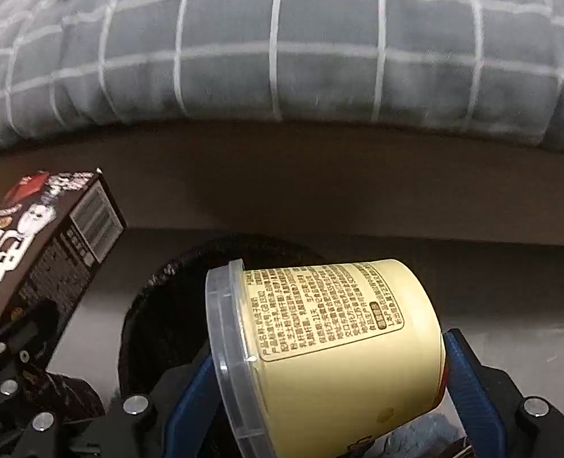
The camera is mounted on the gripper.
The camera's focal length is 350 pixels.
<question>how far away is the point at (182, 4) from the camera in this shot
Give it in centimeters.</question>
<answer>14.8 centimeters</answer>
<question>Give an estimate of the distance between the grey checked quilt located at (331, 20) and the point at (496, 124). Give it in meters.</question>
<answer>0.099 meters</answer>
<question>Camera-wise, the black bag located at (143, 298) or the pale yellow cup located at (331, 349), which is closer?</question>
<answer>the pale yellow cup</answer>
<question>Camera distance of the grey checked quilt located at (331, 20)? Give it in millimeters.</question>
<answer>140 millimeters</answer>
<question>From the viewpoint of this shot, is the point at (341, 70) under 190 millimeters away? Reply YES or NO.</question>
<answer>YES</answer>
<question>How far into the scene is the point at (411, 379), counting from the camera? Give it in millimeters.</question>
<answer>92 millimeters</answer>
